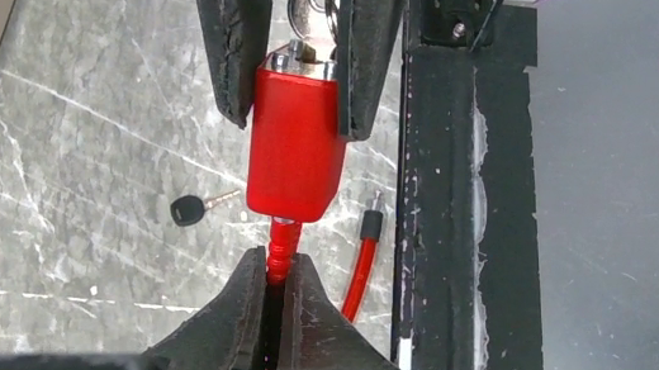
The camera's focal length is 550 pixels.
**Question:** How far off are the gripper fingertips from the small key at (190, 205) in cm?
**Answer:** 35.0

